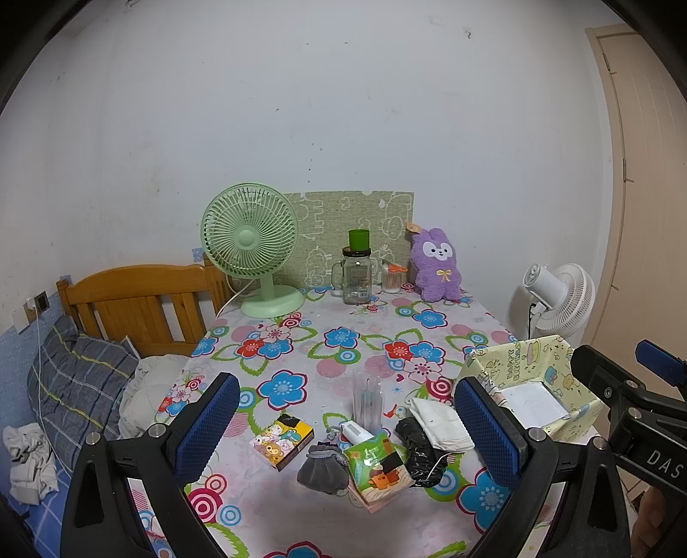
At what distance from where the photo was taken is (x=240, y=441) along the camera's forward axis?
309 millimetres

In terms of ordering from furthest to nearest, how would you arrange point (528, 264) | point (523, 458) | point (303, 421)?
point (528, 264), point (303, 421), point (523, 458)

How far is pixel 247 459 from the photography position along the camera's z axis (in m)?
0.282

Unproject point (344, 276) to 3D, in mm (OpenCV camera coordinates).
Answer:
(-6, -59, 669)

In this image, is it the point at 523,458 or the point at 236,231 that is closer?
the point at 523,458

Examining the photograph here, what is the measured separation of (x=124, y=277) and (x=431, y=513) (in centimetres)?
105.9

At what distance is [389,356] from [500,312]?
0.678 m

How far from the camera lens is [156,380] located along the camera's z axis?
0.507 m

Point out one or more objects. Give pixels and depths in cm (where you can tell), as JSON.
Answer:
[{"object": "grey drawstring pouch", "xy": [323, 469], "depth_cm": 24.3}, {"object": "clear plastic case", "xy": [367, 399]}, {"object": "purple plush bunny", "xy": [436, 266], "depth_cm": 68.9}, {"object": "green desk fan", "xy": [253, 249], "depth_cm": 52.5}, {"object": "small cartoon card box", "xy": [284, 439], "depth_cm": 29.2}, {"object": "glass mug jar", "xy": [357, 275]}]

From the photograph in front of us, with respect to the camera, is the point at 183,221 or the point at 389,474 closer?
the point at 389,474

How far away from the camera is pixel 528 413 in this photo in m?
0.308

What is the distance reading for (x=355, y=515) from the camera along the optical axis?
21.8 centimetres

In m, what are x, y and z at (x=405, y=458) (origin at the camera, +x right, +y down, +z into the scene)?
(0.075, 0.200, 0.287)

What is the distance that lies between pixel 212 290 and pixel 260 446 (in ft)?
1.961

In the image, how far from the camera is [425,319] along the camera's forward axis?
1.994 feet

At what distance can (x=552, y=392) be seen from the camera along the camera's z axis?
0.328 metres

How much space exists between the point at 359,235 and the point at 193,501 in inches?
24.52

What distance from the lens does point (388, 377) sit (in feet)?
1.423
